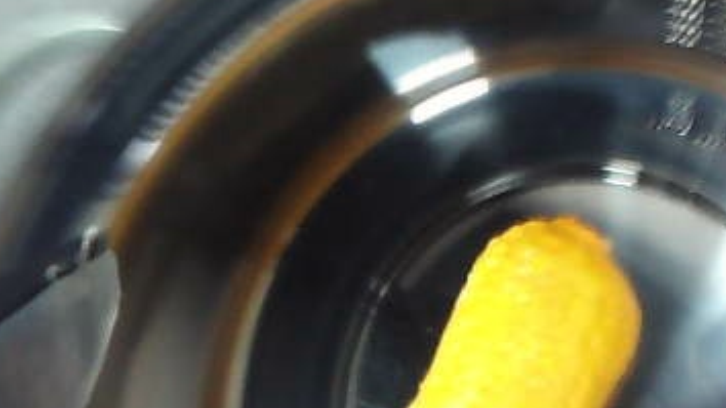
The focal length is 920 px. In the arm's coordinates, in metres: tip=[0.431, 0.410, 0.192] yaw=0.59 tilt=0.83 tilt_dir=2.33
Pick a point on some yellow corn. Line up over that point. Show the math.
Yellow corn: pixel (542, 331)
Spot straight below the gripper: (501, 343)
Offset right in the image ≈ 0.009 m
Offset up in the image ≈ 0.002 m
Image right, in the arm's axes = (cos(yaw), sin(yaw)) = (cos(0.59), sin(0.59)) = (0.831, 0.556)
Image up, in the arm's axes = (-sin(yaw), cos(yaw)) = (-0.556, 0.831)
Move = offset right × image right + offset up × image up = 0.009 × (0.831, 0.556) + 0.002 × (-0.556, 0.831) = (0.006, 0.007) m
Goal = tip + move = (0.431, 0.410) + (0.006, 0.007) = (0.437, 0.417) m
Length of the move = √(0.006² + 0.007²) = 0.009 m
Lined up before moving (within 0.02 m)? 0.009 < 0.02, so yes
